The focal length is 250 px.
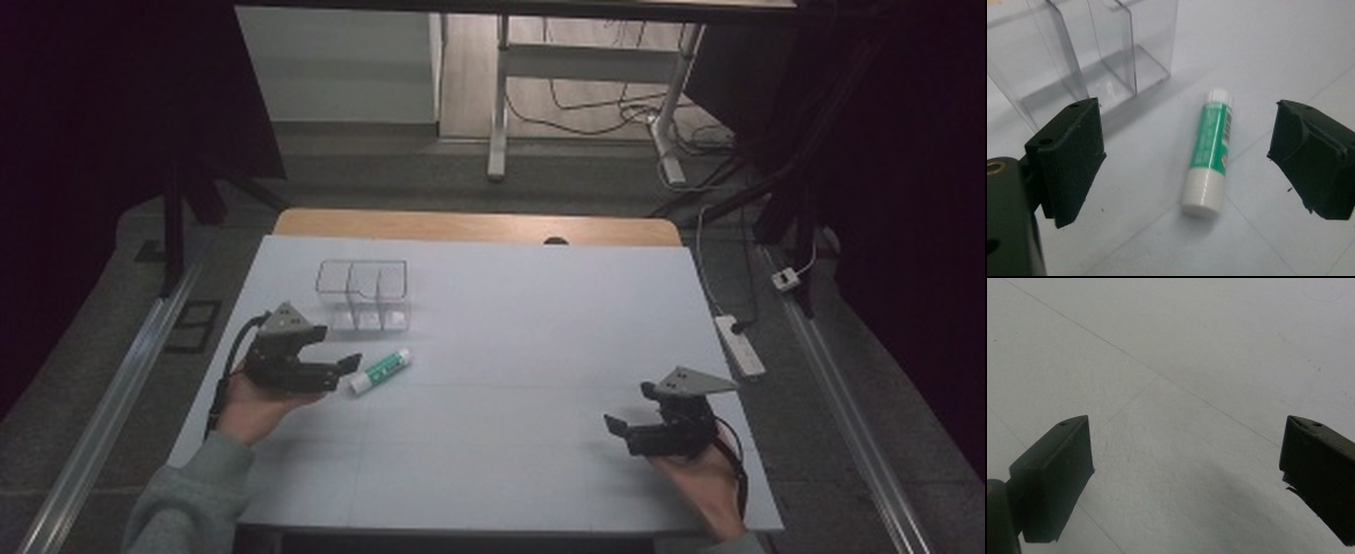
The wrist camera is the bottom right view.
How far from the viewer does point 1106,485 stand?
133 mm

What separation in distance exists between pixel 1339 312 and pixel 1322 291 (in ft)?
0.098

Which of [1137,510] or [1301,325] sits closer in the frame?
[1137,510]

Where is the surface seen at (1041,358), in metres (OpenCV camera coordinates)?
(-0.097, -0.043, 0.185)

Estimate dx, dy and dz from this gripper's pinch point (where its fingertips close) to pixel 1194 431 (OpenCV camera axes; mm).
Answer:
(8, 3, 37)

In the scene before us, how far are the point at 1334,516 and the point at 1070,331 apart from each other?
0.206 metres

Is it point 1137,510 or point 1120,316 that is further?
point 1120,316

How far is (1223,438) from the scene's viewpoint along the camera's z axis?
14.8cm

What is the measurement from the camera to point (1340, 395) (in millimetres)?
164

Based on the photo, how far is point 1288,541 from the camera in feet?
0.390

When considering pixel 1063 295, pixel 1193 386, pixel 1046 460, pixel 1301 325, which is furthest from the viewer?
pixel 1063 295

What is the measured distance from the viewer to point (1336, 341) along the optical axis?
191 millimetres

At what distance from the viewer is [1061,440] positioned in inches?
2.93

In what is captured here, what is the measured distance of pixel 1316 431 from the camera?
0.268 feet

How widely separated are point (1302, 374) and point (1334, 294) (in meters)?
0.106

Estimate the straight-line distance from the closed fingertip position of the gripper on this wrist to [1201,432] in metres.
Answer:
0.039

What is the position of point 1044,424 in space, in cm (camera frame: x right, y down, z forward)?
(-7.9, 0.5, 15.3)

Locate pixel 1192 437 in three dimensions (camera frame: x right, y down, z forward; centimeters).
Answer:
(1.2, 1.3, 14.8)

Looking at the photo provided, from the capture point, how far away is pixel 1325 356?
0.183 meters

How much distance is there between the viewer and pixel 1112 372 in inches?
6.90

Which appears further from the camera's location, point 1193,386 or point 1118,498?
point 1193,386

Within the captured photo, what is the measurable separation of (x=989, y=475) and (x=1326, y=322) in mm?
260

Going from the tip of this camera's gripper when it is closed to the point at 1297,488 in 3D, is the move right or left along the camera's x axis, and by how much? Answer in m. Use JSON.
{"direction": "right", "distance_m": 0.039}

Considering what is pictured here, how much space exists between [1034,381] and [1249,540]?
16.6cm

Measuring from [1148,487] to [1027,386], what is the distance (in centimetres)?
11.2

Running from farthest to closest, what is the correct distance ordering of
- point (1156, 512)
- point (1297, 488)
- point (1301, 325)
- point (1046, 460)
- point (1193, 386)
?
point (1301, 325), point (1193, 386), point (1156, 512), point (1297, 488), point (1046, 460)

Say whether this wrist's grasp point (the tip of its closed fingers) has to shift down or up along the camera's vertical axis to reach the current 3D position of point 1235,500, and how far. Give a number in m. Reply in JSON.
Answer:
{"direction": "down", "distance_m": 0.037}
